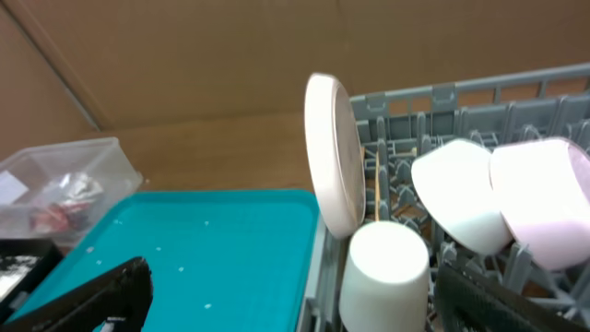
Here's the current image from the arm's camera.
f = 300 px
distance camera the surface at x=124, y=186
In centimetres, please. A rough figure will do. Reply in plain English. I'd say 60 centimeters.
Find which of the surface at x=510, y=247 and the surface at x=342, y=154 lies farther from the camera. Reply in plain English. The more distant is the surface at x=510, y=247.
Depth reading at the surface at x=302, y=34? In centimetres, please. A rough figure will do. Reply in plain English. Around 59 centimeters.
